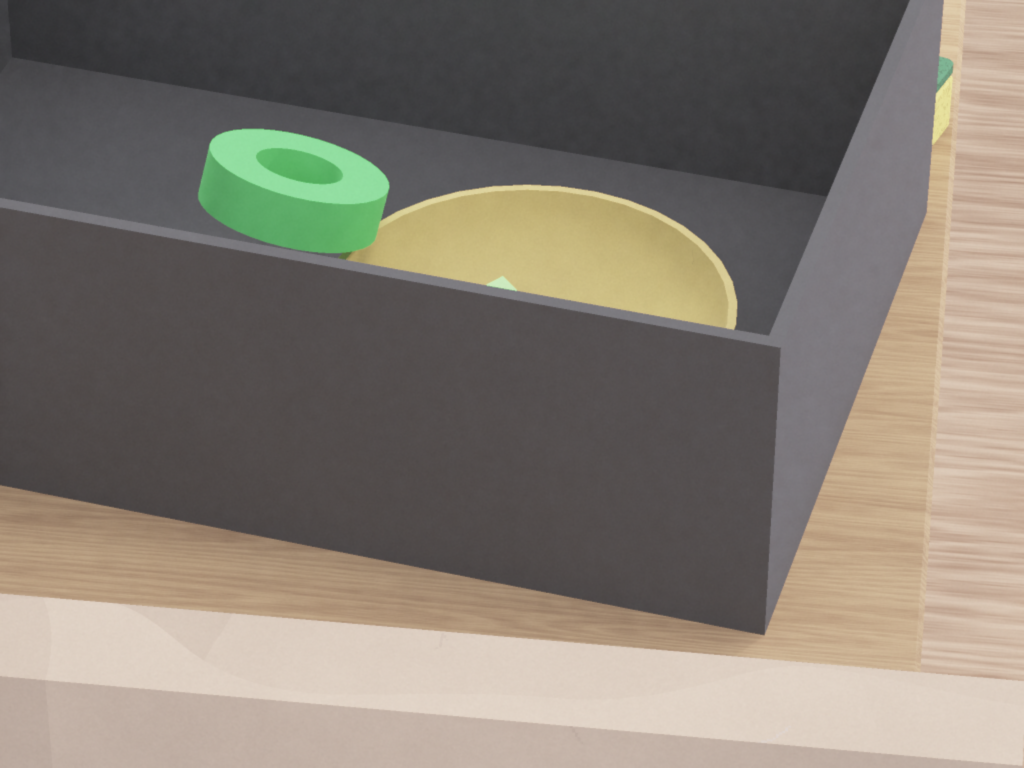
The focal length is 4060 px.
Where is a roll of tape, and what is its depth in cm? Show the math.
Location: (293, 191)
Edge pixels: (204, 169), (381, 213)
Span in pixels = √((381 − 204)² + (213 − 169)²) = 182 px
Real span ≈ 6.4 cm
Depth = focal length × real span ÷ span in pixels = 4060 × 6.4 ÷ 182 = 142.8 cm
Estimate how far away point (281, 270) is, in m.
1.327
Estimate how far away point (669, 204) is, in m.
1.556
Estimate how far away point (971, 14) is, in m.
3.365
